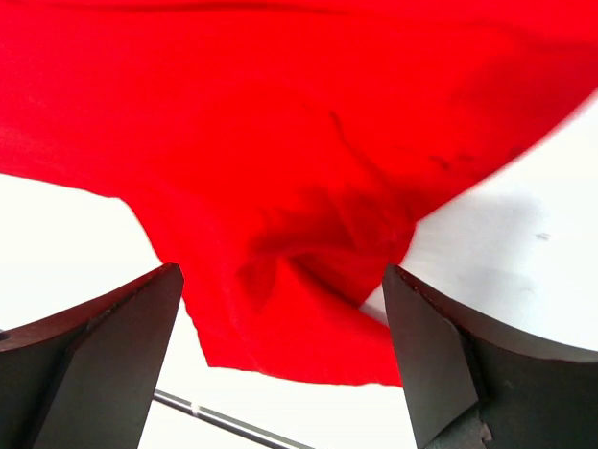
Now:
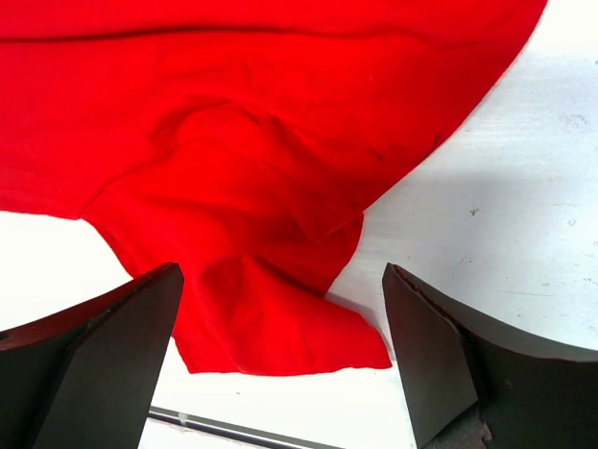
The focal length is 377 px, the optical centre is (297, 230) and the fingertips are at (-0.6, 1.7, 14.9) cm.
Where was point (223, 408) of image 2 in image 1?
[237, 404]
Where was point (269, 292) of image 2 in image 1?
[301, 296]
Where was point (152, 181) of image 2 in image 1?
[192, 168]
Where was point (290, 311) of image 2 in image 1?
[320, 318]
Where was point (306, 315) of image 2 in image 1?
[337, 325]
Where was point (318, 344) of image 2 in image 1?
[345, 356]
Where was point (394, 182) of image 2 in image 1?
[456, 193]
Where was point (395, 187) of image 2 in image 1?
[458, 200]
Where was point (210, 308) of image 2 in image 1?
[238, 304]
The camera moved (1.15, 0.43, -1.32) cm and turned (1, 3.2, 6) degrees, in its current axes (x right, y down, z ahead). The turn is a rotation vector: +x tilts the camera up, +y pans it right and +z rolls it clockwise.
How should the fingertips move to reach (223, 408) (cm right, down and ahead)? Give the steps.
Match in image 1: (237, 404)
Lens distortion: small, but the point shifts too little to triangulate reliably
Depth by eye ≈ 31.5 cm
Right of the camera = (x − centre x) × depth ÷ focal length = (223 − 297) × 31.5 ÷ 377 = -6.2 cm
Down from the camera = (y − centre y) × depth ÷ focal length = (408 − 230) × 31.5 ÷ 377 = 14.9 cm
From the fingertips = (right, down, depth) − fingertips = (-6.2, 14.9, 31.5) − (-0.6, 1.7, 14.9) = (-5.6, 13.2, 16.6) cm
Would closing now pinch that exact spot? no
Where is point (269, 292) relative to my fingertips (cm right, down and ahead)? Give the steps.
Match in image 1: (301, 296)
Lens distortion: small
Without the rotation = (301, 296) rotated by (-1, -3.2, -6) degrees = (287, 303)
Shift in x = 287 − 269 = 18 px
Pixels from centre = 287 − 297 = -10 px
Depth = (focal length × move right − pixels from centre × move ahead) ÷ shift = (377 × 1.15 − (-10) × (-1.32)) ÷ 18 = (433.55 − 13.2) ÷ 18 = 420.35 ÷ 18 = 23.4 cm
Right of the camera = (x − centre x) × depth ÷ focal length = (269 − 297) × 23.4 ÷ 377 = -1.7 cm
Down from the camera = (y − centre y) × depth ÷ focal length = (292 − 230) × 23.4 ÷ 377 = 3.8 cm
From the fingertips = (right, down, depth) − fingertips = (-1.7, 3.8, 23.4) − (-0.6, 1.7, 14.9) = (-1.1, 2.1, 8.5) cm
Would closing now pinch that exact spot? no
